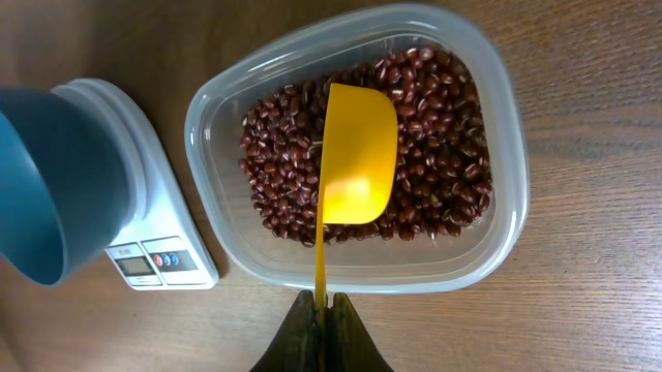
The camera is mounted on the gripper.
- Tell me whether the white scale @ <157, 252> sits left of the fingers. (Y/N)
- Y
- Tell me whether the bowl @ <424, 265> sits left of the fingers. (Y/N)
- N
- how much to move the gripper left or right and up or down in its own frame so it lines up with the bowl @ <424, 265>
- right 6.3cm, down 6.8cm
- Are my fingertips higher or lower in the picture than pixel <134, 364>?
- higher
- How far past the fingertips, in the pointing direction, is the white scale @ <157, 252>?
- 20.3cm
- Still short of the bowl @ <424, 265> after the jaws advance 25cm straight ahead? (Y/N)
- N
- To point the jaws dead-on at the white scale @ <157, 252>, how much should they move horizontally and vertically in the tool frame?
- left 17.2cm, down 12.9cm
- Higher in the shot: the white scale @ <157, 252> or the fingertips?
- the white scale @ <157, 252>
